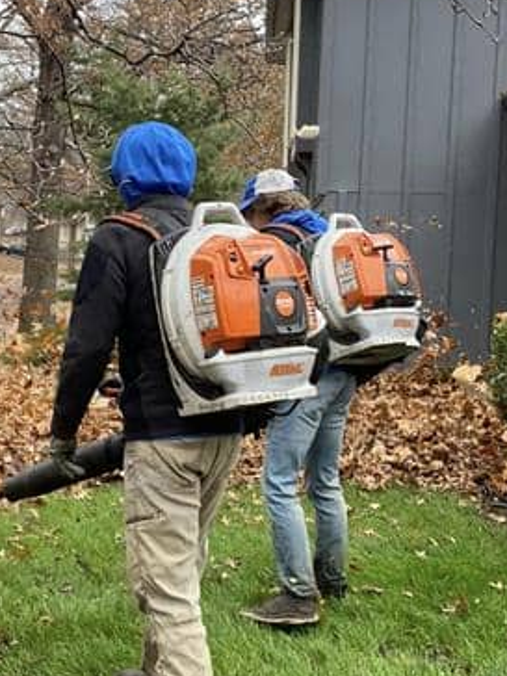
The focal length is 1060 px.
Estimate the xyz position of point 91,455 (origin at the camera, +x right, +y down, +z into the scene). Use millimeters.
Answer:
(-554, 405, 3587)

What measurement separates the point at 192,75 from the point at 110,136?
59.5 inches

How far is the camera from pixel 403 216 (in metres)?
12.5

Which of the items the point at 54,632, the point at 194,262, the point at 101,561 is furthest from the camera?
the point at 101,561

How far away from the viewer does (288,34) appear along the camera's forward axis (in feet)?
55.3

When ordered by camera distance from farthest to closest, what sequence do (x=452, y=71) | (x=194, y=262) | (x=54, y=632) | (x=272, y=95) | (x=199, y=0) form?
(x=272, y=95), (x=199, y=0), (x=452, y=71), (x=54, y=632), (x=194, y=262)

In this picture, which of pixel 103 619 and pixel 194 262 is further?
pixel 103 619

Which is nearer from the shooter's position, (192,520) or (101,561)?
(192,520)

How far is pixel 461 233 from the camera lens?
12.6 m

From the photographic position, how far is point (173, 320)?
3130 mm

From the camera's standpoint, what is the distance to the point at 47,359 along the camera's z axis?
11634 millimetres

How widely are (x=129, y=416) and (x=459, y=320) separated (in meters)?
9.63

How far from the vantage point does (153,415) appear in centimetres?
330

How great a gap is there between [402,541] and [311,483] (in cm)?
141

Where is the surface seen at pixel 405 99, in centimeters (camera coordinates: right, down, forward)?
(174, -274, 1250)

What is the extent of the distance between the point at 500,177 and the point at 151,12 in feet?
27.1

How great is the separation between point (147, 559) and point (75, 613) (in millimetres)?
1566

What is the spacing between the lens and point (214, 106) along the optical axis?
47.9 feet

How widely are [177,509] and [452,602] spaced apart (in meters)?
2.14

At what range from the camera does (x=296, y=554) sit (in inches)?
179

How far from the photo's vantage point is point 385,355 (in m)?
4.46

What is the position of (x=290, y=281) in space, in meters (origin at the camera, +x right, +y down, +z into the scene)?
(0.11, -0.17, 3.26)
